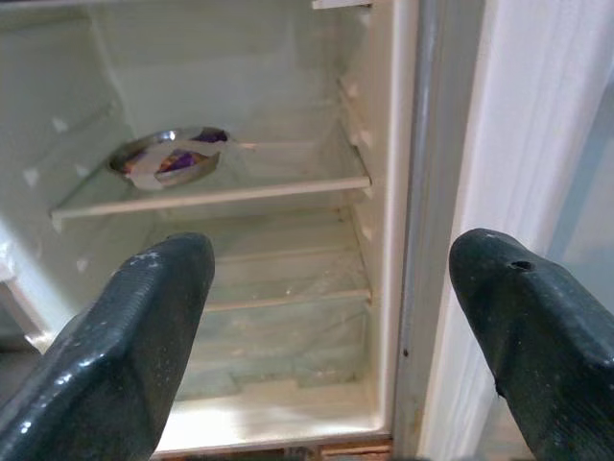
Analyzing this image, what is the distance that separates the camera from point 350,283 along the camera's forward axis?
577 millimetres

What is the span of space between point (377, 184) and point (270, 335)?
0.33 m

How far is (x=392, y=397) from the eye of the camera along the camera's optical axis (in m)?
0.50

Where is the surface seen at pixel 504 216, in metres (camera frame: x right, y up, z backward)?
(0.119, 0.009, -0.240)

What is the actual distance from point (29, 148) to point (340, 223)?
0.47 metres

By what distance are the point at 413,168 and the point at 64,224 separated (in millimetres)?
443

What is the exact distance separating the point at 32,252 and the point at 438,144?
0.45m

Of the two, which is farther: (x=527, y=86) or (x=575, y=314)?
(x=527, y=86)

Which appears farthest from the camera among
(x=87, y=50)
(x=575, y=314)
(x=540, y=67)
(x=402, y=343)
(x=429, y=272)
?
(x=87, y=50)

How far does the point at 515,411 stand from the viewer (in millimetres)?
75

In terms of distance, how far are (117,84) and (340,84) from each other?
0.35m

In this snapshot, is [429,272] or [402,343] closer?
[429,272]

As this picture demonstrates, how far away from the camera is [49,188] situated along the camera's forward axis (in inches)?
18.96

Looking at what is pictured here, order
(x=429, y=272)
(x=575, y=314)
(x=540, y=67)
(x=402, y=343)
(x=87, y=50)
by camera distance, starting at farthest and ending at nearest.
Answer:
(x=87, y=50), (x=402, y=343), (x=429, y=272), (x=540, y=67), (x=575, y=314)

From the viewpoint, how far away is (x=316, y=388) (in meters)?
0.68

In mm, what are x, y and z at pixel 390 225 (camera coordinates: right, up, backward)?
(75, 5, -364)

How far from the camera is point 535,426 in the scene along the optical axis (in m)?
0.07

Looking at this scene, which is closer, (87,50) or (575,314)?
(575,314)

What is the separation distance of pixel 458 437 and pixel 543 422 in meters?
0.37

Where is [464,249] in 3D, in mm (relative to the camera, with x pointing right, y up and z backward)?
(38, -5, -96)

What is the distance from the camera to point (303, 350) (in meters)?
0.63

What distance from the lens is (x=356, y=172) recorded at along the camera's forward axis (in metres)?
0.45

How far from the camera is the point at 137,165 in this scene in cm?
47.5
